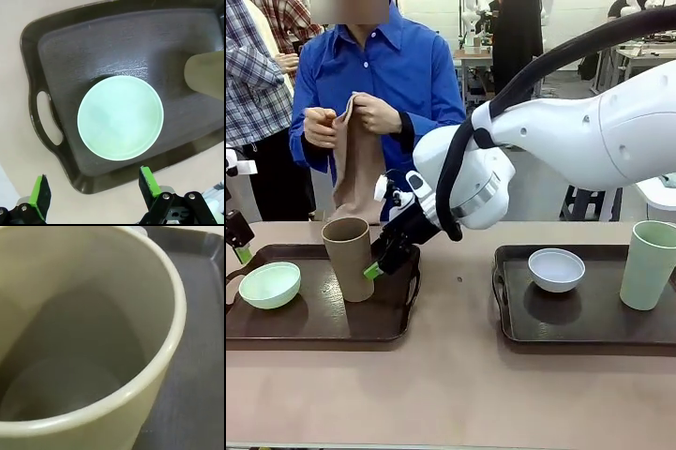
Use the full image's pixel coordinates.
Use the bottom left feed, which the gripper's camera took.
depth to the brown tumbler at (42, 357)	16.5 cm
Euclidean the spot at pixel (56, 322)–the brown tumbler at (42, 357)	2.4 cm
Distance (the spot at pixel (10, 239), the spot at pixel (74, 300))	4.1 cm
